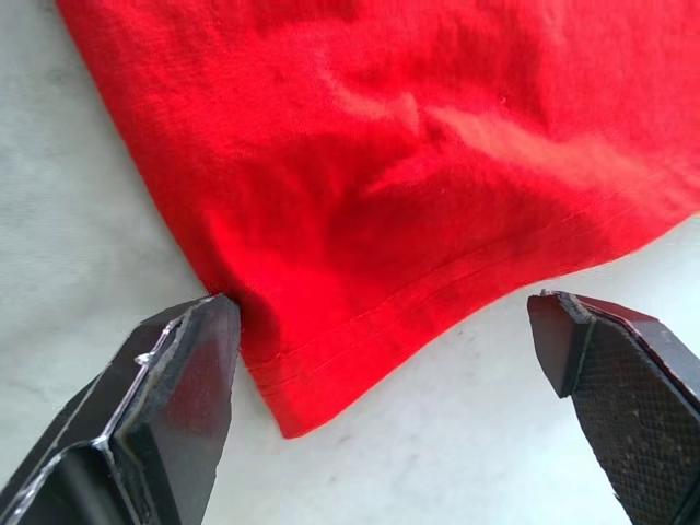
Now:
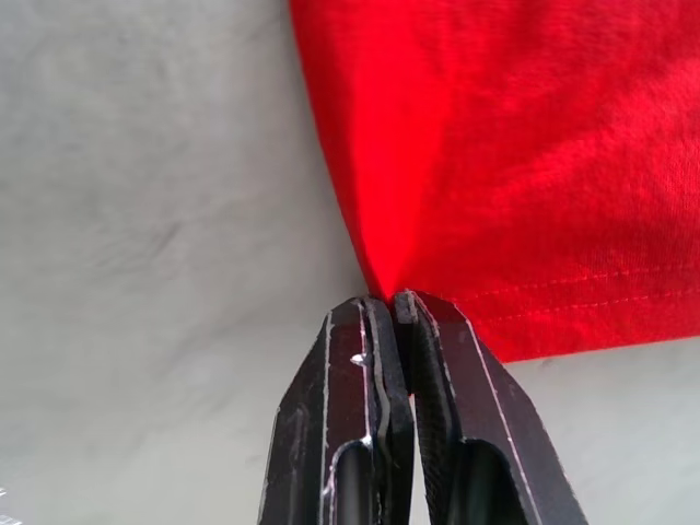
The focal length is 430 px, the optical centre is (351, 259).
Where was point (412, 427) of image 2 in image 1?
on the gripper
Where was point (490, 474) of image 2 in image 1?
on the gripper
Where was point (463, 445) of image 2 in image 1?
on the gripper
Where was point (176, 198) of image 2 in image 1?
out of view
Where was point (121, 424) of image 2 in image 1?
out of view
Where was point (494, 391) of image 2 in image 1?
on the gripper
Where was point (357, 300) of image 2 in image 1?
on the gripper
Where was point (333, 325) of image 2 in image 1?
on the gripper
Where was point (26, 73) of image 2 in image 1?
out of view
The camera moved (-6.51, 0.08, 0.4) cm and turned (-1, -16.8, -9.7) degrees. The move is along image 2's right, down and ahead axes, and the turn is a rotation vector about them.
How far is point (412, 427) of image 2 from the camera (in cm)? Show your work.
In image 1: it moves with the camera, so can't triangulate
Depth ≈ 6.5 cm
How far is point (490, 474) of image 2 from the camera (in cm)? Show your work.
In image 1: it moves with the camera, so can't triangulate
Depth ≈ 5.8 cm
